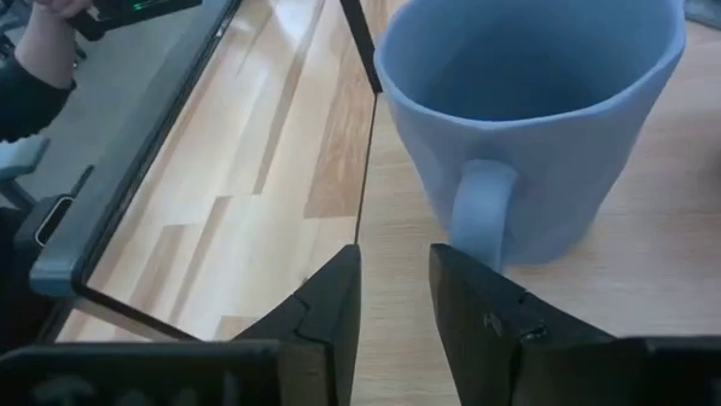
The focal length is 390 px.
<question>For the next grasp on the smooth mug seen at (x=527, y=56), shift left or shift right? Answer in a sentence.</question>
<answer>It's right for the smooth mug seen at (x=527, y=56).</answer>
<question>Robot self-check: advance 5 in in gripper direction; still short of the smooth mug seen at (x=527, y=56)?</question>
<answer>nope</answer>
